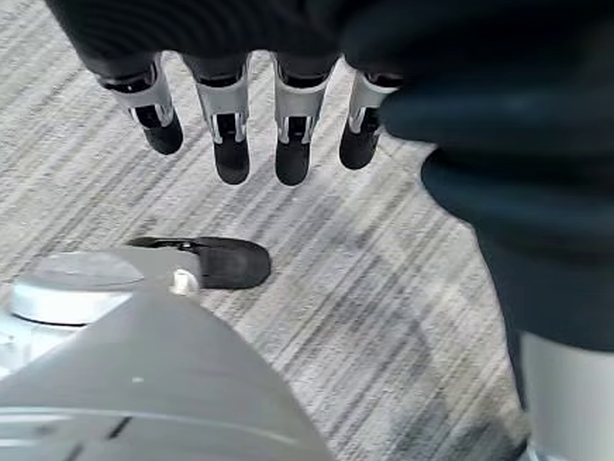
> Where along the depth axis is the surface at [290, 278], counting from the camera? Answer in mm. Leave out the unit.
530
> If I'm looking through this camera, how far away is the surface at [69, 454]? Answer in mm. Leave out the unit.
86
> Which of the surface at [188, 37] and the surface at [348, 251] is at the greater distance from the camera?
surface at [348, 251]
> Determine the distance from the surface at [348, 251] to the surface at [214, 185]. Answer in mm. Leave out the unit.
183
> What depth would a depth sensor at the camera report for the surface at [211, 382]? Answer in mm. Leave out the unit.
131
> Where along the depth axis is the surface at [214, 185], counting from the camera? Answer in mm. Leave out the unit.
524
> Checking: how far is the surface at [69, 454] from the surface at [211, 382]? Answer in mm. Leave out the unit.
49
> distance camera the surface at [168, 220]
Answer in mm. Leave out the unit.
513
